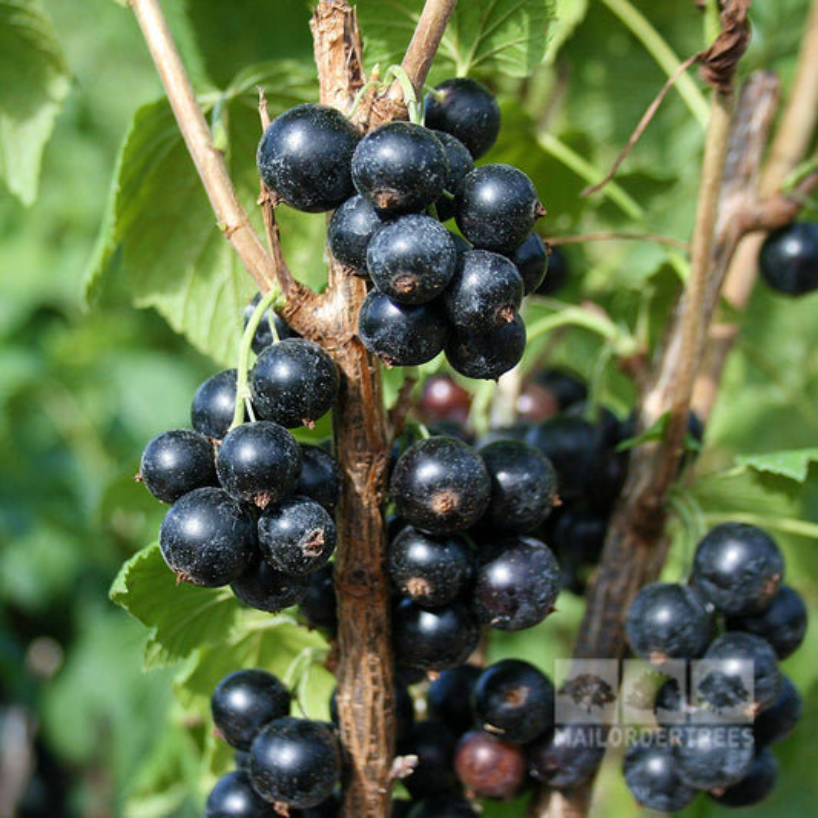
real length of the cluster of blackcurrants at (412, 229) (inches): 1.5
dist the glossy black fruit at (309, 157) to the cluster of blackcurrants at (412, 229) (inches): 0.6
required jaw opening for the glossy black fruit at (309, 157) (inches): 0.5
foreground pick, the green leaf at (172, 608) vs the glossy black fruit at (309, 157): glossy black fruit
